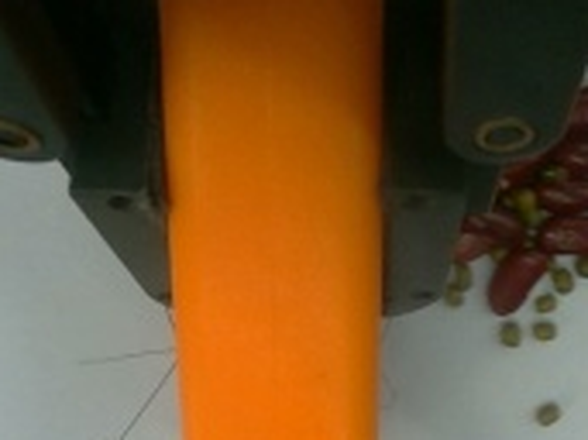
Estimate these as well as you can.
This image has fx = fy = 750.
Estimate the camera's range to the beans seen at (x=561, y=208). 14.3 centimetres
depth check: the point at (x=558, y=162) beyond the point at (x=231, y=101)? Yes
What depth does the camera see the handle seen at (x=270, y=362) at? 8.3 centimetres
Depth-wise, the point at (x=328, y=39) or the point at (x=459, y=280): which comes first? The point at (x=328, y=39)
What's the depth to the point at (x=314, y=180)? 7.8 centimetres
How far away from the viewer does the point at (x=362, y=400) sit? 8.4 centimetres
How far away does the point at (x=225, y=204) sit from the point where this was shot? 8.0 centimetres
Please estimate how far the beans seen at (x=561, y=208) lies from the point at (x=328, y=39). 8.5 centimetres
